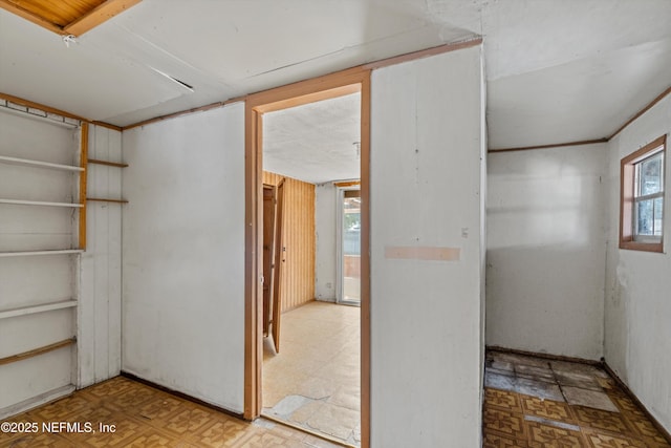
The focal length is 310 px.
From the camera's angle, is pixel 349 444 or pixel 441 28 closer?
pixel 441 28

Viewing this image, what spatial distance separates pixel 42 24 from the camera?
154cm

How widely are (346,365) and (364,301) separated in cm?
171

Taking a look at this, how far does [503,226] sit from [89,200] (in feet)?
14.7

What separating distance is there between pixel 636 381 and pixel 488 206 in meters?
2.13

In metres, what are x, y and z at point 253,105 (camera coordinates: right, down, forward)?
(-0.62, -0.89, 2.32)

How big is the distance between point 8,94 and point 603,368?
6063 millimetres

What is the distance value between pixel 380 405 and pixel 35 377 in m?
2.89

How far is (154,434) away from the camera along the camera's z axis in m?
2.16

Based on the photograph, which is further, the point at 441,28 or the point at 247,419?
the point at 247,419

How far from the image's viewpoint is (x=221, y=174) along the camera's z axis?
2.47 meters

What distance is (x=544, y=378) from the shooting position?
3.10 metres

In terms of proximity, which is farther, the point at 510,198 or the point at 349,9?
the point at 510,198

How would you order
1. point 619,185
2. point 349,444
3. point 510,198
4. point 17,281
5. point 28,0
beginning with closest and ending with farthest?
point 28,0, point 349,444, point 17,281, point 619,185, point 510,198

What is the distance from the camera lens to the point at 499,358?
3596mm

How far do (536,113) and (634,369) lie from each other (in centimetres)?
238

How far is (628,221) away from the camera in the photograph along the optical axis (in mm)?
2975

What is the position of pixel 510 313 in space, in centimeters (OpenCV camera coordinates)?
(214, 109, 377)

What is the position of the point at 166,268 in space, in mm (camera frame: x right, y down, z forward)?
(-1523, 396, 2764)

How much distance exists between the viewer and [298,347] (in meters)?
3.82

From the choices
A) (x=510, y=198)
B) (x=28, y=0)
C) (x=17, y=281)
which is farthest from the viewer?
(x=510, y=198)

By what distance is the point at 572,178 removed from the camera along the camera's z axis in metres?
3.52

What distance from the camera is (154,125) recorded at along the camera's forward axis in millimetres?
2873
